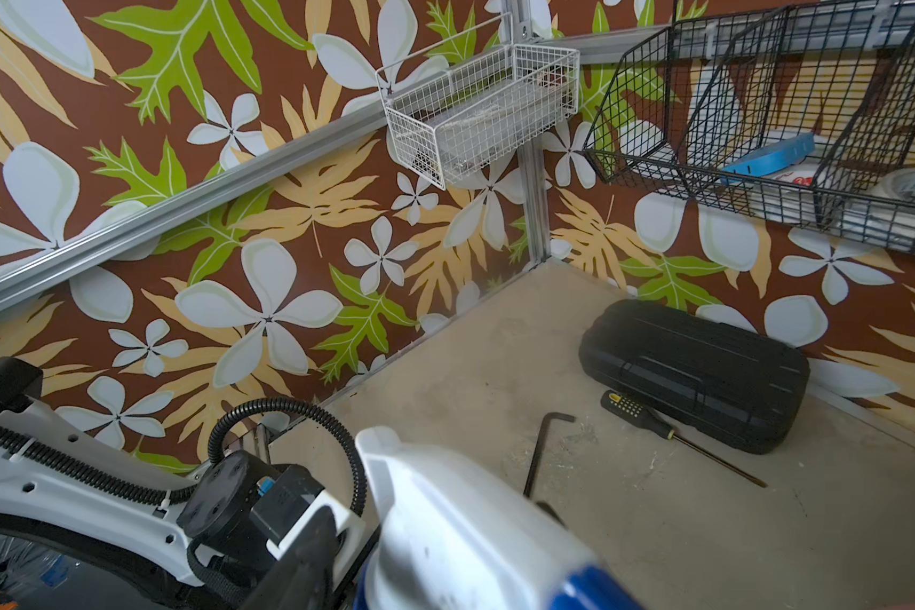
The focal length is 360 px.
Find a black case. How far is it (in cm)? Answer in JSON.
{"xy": [725, 379], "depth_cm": 44.7}
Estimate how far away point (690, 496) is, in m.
0.432
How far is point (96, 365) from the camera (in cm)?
54.1
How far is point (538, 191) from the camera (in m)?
0.785
